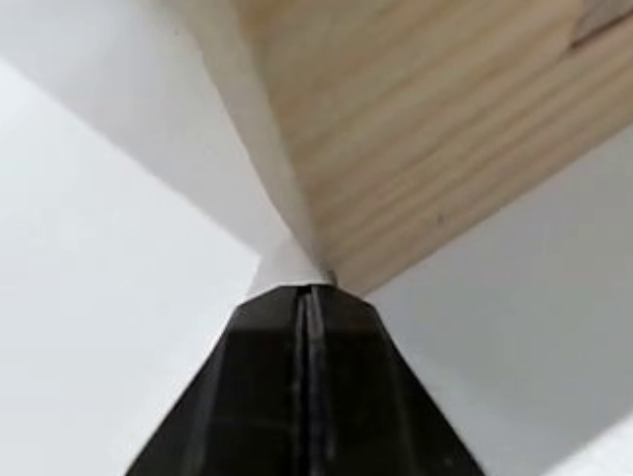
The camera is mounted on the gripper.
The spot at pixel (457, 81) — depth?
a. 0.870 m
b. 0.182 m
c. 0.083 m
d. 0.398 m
c
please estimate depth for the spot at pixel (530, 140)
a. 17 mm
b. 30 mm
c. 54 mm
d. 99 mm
d
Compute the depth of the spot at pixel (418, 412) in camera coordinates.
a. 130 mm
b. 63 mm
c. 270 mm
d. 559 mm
b
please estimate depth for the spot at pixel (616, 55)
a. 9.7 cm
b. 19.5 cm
a
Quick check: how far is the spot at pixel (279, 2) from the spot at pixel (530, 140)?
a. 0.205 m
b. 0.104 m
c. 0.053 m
c
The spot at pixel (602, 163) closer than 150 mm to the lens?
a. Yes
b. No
a
